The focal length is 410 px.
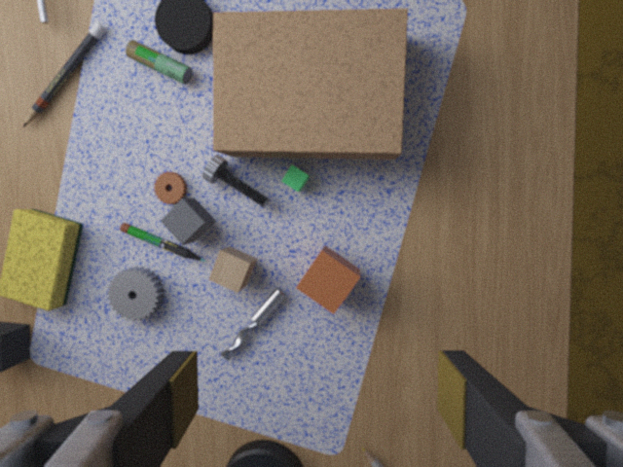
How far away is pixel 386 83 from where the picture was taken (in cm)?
34.7

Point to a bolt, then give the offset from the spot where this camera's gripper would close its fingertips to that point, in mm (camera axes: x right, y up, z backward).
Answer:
(233,181), offset (-79, 96, -280)

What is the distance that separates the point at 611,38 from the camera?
1.166 metres

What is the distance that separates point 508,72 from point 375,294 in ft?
0.812

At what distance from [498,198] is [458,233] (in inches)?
1.95

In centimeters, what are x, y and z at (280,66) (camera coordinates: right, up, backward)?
(-2.6, 14.3, -35.5)

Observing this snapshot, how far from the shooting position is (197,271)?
1.440 feet

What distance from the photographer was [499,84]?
392 millimetres

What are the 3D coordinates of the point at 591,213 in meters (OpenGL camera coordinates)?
(0.819, 0.058, -1.212)

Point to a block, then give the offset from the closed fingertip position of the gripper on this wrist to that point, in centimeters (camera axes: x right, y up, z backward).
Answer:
(329,279), offset (1.5, 0.2, -25.4)

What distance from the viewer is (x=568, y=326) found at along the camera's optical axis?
40.4cm

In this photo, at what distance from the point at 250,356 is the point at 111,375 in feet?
0.527

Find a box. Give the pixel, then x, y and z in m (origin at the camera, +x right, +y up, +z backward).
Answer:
(310,83), at (-0.001, 0.128, -0.353)

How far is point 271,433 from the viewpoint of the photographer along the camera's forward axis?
44.6cm

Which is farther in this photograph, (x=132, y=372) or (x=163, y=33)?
(x=132, y=372)

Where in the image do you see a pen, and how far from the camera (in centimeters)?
(159,241), 43.0 centimeters

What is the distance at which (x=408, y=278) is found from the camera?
16.40 inches

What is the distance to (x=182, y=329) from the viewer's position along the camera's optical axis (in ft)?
1.465

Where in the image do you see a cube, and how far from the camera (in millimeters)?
(295, 178), 400 millimeters

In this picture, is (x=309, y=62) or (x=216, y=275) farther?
(x=216, y=275)

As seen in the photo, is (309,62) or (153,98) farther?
(153,98)

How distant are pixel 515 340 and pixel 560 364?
4.9 cm
